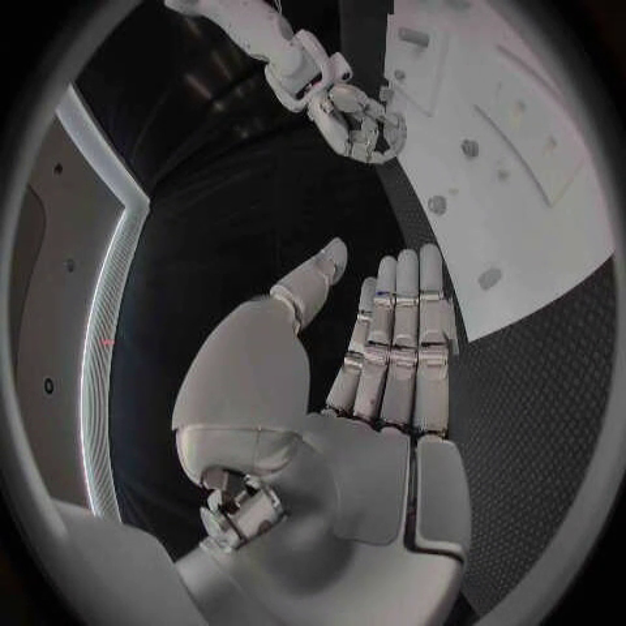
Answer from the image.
Depth order question: does point (227, 215) come after point (218, 149) going away from the camera? Reply YES or NO. NO.
I'm trying to figure out how much farther back point (200, 223) is than point (307, 223). Any idea? Measure in mm. Just the number. 135
Estimate how far from the lens point (304, 142) is. Measure in mm. Just the number. 1104
Tell me how far into the scene point (178, 305) sits, measured from the camera. Measure in mm. Just the number. 751
the depth at point (425, 164)? Measure in mm. Just the number. 208
